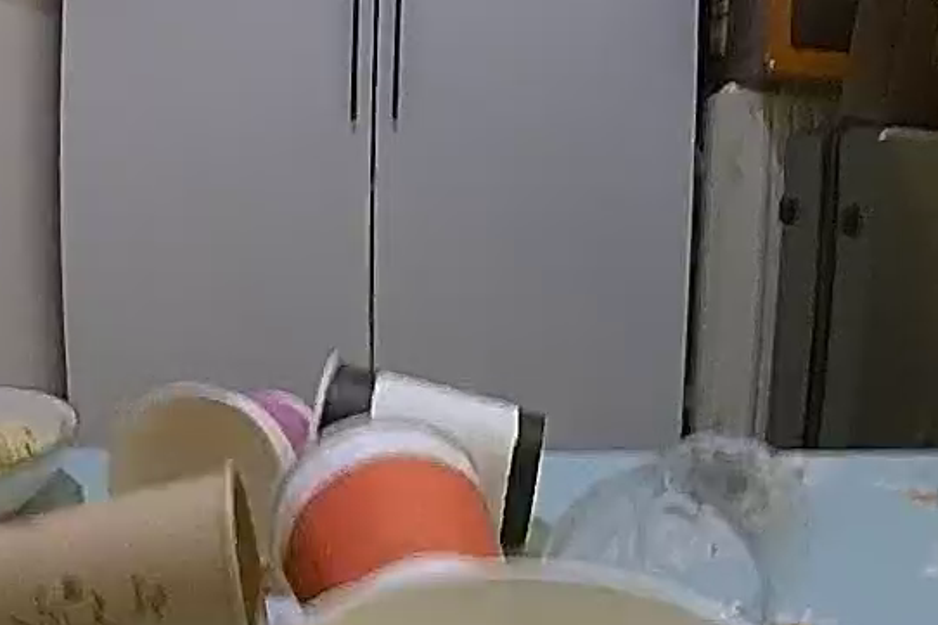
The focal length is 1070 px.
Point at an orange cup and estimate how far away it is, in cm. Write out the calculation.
Pixel: (374, 496)
Endpoints: (275, 524), (476, 478)
Apparent size = sqrt((476 - 275)**2 + (524 - 478)**2) = 206 px
Real size ~ 6.6 cm
Distance = focal length * real size / apparent size = 1070 * 6.6 / 206 = 34.3 cm
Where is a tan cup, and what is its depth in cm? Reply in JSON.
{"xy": [144, 591], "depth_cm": 28.4}
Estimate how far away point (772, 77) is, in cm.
140.6
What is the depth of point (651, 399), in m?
1.77
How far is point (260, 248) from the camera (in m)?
1.63
